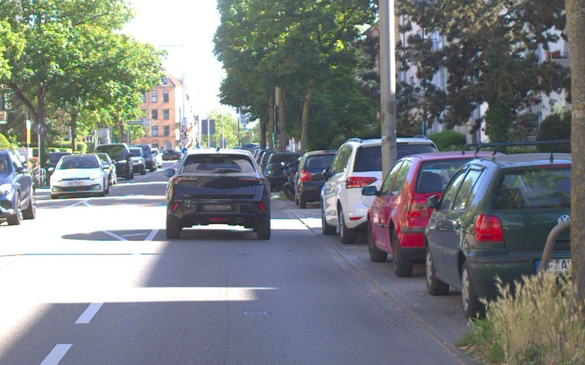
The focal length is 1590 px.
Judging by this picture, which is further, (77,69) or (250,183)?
(77,69)

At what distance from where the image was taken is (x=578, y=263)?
43.6ft

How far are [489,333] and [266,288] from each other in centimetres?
621

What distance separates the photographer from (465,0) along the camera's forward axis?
48.7m

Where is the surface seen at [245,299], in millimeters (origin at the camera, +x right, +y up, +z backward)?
(-482, -1200, -16510)

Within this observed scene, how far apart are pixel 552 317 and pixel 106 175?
42.7m

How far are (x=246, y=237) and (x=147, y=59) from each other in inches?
1921

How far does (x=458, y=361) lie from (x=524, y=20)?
37.8m

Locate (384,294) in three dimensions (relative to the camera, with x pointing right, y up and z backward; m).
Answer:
(0.99, -1.19, -17.19)

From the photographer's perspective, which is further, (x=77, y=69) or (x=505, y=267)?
(x=77, y=69)

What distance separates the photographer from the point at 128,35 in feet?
243

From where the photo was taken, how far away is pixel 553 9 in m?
45.8

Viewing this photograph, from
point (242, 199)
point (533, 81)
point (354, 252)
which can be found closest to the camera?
point (354, 252)

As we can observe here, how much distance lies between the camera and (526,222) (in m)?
13.3

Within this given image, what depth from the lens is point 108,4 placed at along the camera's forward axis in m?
74.3

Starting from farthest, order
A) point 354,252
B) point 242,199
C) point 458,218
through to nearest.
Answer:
point 242,199
point 354,252
point 458,218

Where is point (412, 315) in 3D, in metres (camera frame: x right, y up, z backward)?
(1.13, -1.25, -15.10)

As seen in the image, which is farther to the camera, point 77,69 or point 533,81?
point 77,69

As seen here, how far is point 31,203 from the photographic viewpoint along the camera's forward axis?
1316 inches

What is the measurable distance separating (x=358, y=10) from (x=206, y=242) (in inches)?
906

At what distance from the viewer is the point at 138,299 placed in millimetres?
16411

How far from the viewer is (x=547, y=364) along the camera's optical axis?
424 inches

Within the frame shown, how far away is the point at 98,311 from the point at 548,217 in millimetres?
4463
